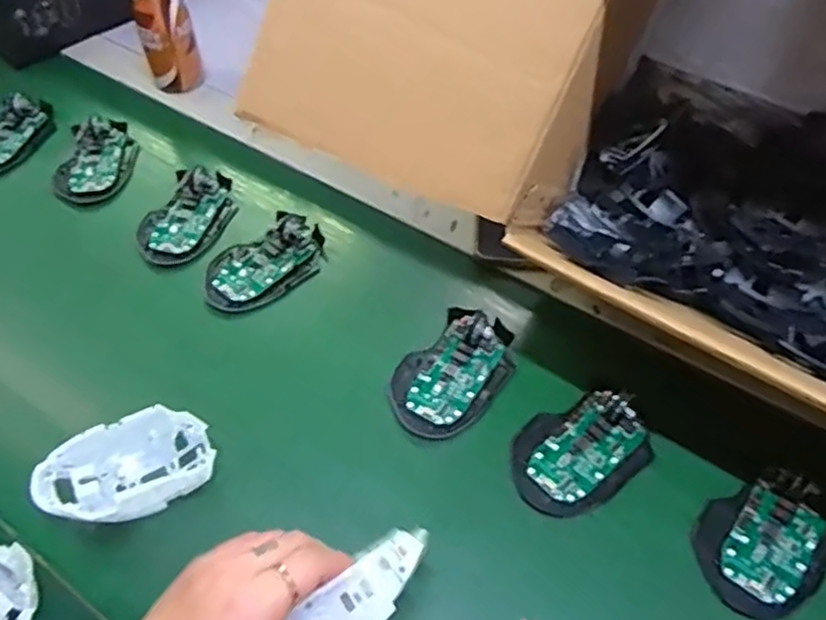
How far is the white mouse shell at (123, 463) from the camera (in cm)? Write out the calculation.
Opposite edges: (32, 503), (210, 439)
Physical size ≈ 13.0 cm
Apparent size = √((210 − 32)² + (503 − 439)²) = 189 px
Focal length ≈ 700 px
Distance from the camera = focal length × physical size ÷ apparent size = 700 × 13.0 ÷ 189 = 48.1 cm
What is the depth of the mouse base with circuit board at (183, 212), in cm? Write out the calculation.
Opposite edges: (219, 171), (152, 265)
Physical size ≈ 10.6 cm
Apparent size = √((219 − 152)² + (265 − 171)²) = 115 px
Distance from the camera = focal length × physical size ÷ apparent size = 700 × 10.6 ÷ 115 = 64.5 cm
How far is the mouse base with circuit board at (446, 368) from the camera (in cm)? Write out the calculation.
Opposite edges: (502, 322), (402, 427)
Physical size ≈ 11.0 cm
Apparent size = √((502 − 402)² + (427 − 322)²) = 145 px
Distance from the camera = focal length × physical size ÷ apparent size = 700 × 11.0 ÷ 145 = 53.1 cm
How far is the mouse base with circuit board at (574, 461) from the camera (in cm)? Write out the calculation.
Opposite edges: (515, 486), (645, 424)
Physical size ≈ 10.2 cm
Apparent size = √((645 − 515)² + (486 − 424)²) = 144 px
Distance from the camera = focal length × physical size ÷ apparent size = 700 × 10.2 ÷ 144 = 49.6 cm
